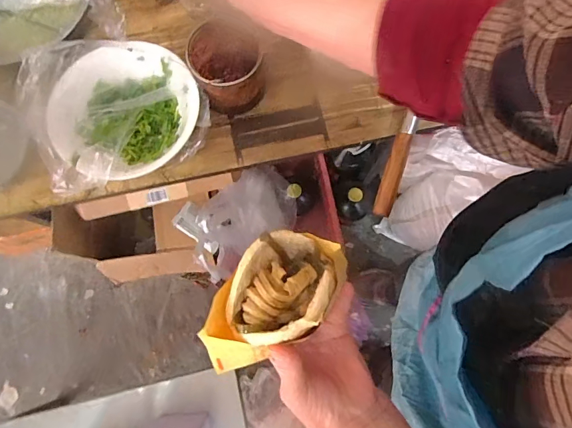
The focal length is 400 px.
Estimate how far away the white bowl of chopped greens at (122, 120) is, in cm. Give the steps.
Opposite edges: (45, 109), (201, 109)
True size ≈ 21.2 cm
Size in the image = 201 - 45 = 156 px
Depth = focal length * true size / size in the image = 400 * 21.2 / 156 = 54.4 cm
